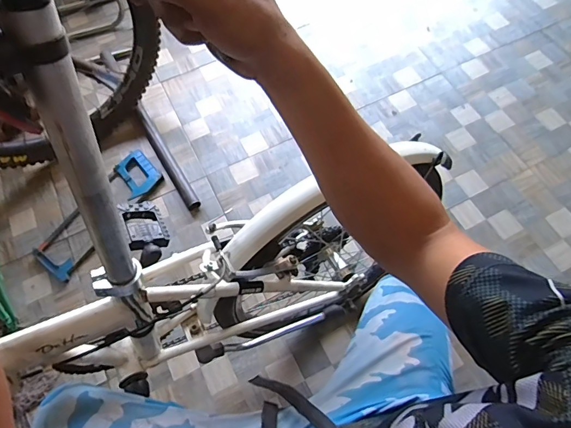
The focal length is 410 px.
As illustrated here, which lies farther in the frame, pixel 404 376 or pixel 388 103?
pixel 388 103

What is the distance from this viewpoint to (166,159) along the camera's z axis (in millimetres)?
1122

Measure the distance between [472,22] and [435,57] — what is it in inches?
8.64

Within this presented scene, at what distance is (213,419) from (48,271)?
669 mm

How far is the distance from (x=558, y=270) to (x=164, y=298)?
0.907m

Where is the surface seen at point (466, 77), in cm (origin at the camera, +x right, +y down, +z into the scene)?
(55.2, -41.7, 124.9)

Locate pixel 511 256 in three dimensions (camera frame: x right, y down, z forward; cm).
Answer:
(55.6, 10.4, 100.7)

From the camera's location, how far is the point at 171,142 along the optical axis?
118.9cm

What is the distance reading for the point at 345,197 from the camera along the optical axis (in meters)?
0.381

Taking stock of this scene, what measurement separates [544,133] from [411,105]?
1.205ft

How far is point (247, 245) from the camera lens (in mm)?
577

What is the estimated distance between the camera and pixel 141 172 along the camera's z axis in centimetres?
113.5

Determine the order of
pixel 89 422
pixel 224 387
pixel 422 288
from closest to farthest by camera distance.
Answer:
pixel 422 288
pixel 89 422
pixel 224 387

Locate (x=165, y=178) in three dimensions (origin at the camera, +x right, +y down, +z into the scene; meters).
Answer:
(-0.330, -0.098, 1.132)

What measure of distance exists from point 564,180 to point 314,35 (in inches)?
35.34

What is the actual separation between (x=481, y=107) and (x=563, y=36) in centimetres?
42.5

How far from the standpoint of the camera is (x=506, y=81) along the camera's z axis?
1.222m

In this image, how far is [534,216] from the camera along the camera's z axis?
102.9 centimetres

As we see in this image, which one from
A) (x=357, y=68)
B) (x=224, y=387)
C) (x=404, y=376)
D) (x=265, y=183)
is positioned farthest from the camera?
(x=357, y=68)

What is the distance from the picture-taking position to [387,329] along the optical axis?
0.716 metres

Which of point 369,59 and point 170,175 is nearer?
point 170,175

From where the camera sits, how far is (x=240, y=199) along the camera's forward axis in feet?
3.625
